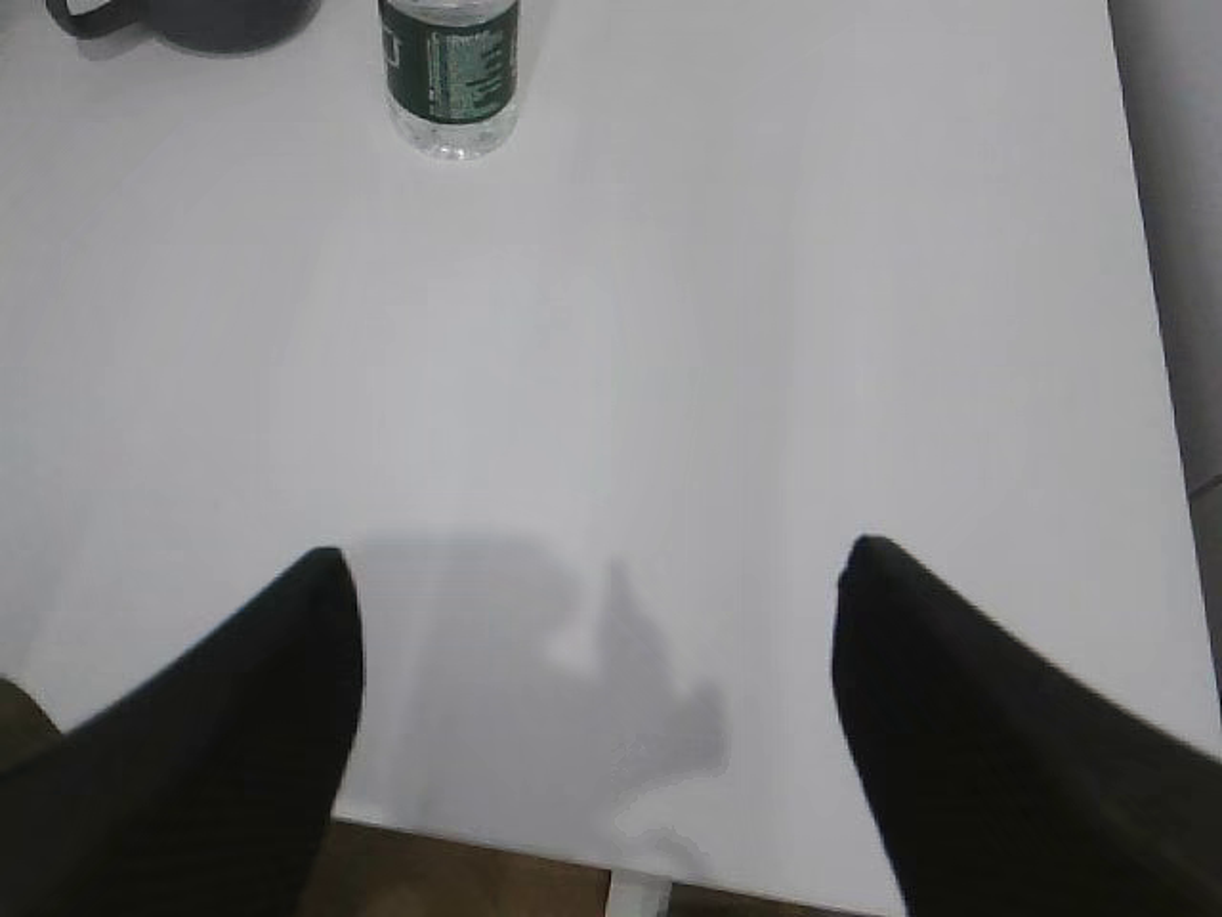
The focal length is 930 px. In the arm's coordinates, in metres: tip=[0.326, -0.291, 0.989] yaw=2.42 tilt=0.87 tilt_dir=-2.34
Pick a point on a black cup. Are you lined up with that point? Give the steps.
Black cup: at (222, 27)
Where the gripper would land if lowered straight down: (563, 769)
Error right in the image ~ -0.148 m
Error up in the image ~ 0.296 m
Image right, in the arm's axes = (cos(yaw), sin(yaw)) = (cos(2.42), sin(2.42)) = (-0.751, 0.661)
Image up, in the arm's axes = (-sin(yaw), cos(yaw)) = (-0.661, -0.751)
Move = error right * image right + error up * image up = -0.148 * (-0.751, 0.661) + 0.296 * (-0.661, -0.751) = (-0.085, -0.320) m
Target = tip + move = (0.326, -0.291) + (-0.085, -0.320) = (0.241, -0.611) m
Length of the move = sqrt((-0.085)**2 + (-0.320)**2) = 0.331 m
Lined up (within 0.02 m)? 0.331 >= 0.02, so no
